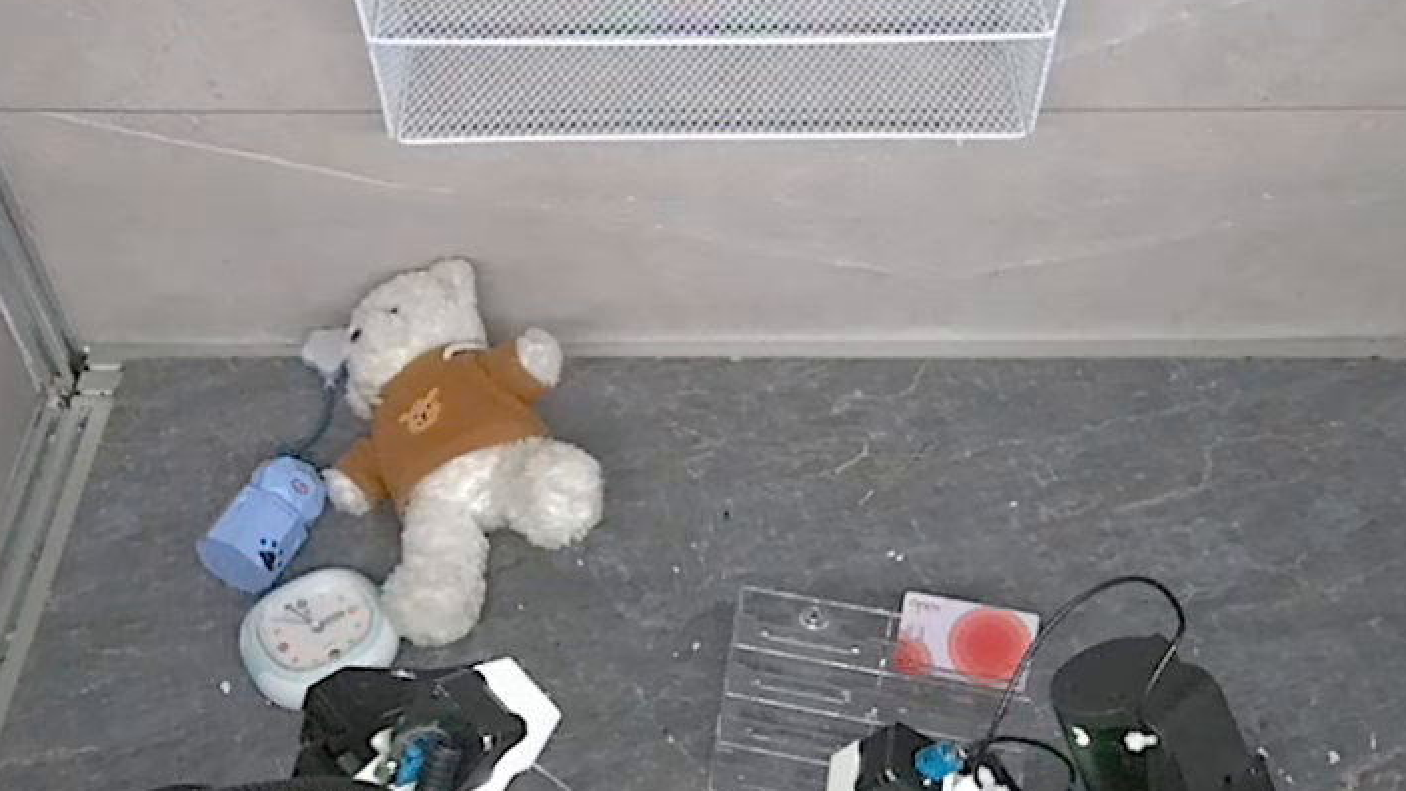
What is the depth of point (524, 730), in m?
0.487
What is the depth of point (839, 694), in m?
0.968
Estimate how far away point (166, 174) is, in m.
1.124
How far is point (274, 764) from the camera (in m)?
0.989
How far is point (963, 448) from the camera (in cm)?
117.2
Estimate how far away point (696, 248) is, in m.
1.179
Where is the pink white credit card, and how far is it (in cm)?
(935, 636), 93.7 cm
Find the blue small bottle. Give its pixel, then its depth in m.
(254, 540), 1.046 m
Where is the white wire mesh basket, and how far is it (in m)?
(588, 24), 0.902 m
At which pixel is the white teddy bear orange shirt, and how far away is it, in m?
(448, 428), 1.072 m
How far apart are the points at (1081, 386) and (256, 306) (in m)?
0.693
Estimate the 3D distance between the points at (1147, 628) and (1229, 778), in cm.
46.9
